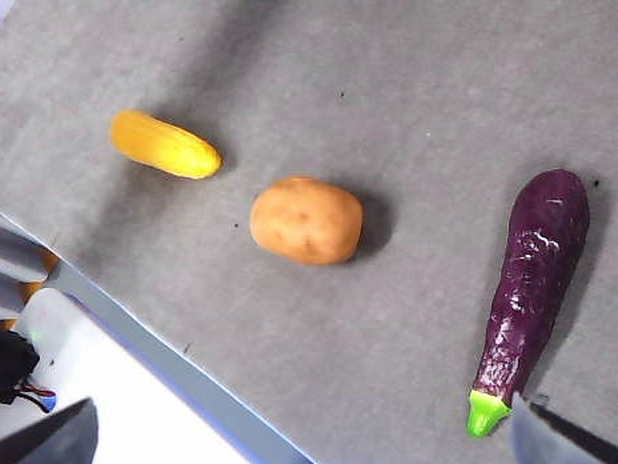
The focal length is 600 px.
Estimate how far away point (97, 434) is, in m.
0.124
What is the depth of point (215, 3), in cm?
60.0
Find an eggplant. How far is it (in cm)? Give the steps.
Position in the image: (532, 292)
Opposite edges: (494, 297), (558, 313)
Size in the image = √((558 − 494)² + (313 − 297)²) = 66 px
True size ≈ 3.8 cm
Depth = focal length × true size / size in the image = 600 × 3.8 / 66 = 34.5 cm
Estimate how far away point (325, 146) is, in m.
0.492
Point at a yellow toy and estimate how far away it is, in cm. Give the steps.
Position in the image: (164, 144)
Opposite edges: (156, 169), (173, 125)
Size in the image = √((173 − 156)² + (169 − 125)²) = 47 px
True size ≈ 4.2 cm
Depth = focal length × true size / size in the image = 600 × 4.2 / 47 = 53.6 cm
